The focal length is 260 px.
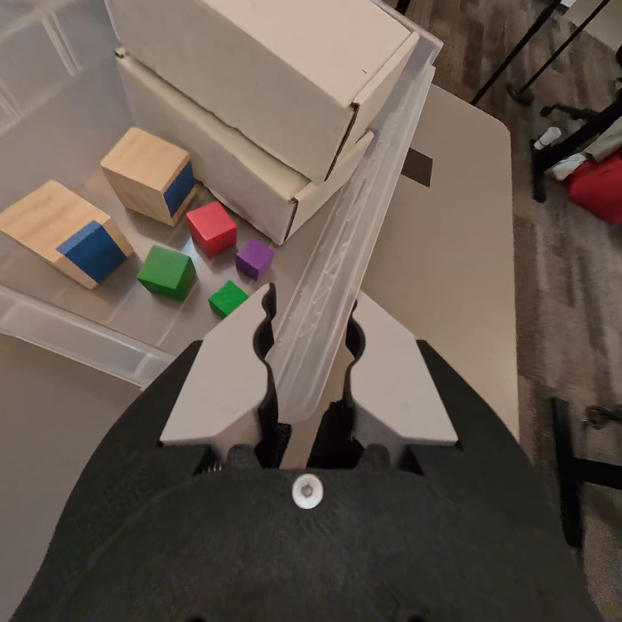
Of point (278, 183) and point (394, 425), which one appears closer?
point (394, 425)

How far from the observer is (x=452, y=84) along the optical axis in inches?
72.30

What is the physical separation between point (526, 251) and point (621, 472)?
109.0 centimetres

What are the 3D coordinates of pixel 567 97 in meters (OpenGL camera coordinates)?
(2.245, 1.873, -2.287)

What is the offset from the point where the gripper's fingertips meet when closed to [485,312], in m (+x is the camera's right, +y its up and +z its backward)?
(0.175, -0.017, -0.111)

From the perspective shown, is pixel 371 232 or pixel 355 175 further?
pixel 355 175

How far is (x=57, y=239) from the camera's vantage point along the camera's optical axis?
143 mm

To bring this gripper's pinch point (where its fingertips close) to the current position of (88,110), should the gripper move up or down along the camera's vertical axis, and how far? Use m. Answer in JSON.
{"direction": "up", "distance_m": 0.124}

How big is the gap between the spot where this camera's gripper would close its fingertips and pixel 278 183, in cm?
7.8

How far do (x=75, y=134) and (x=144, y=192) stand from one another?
0.234ft

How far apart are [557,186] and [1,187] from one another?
2628 mm

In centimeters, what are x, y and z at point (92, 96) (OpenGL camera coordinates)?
(-14.9, 14.6, -17.7)

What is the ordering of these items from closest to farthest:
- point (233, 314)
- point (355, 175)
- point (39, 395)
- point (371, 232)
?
point (233, 314), point (371, 232), point (39, 395), point (355, 175)

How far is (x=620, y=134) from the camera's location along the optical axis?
157.5 centimetres

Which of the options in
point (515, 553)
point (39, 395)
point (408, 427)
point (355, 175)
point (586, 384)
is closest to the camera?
point (515, 553)

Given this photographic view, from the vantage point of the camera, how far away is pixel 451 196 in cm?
30.4

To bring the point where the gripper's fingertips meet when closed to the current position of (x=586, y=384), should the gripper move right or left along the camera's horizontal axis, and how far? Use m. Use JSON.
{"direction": "right", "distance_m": 1.381}

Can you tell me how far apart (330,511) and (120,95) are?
0.948 feet

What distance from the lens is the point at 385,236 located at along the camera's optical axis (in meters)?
0.259

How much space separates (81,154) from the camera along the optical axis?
192 mm

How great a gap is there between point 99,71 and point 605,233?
2703mm

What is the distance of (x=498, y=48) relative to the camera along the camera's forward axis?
7.262 ft

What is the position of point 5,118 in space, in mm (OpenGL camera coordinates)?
(-165, 104, -141)

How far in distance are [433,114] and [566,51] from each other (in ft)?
13.234

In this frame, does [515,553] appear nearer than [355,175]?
Yes

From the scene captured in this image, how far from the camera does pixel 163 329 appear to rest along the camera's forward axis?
0.594 ft

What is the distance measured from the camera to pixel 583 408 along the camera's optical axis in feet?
4.114
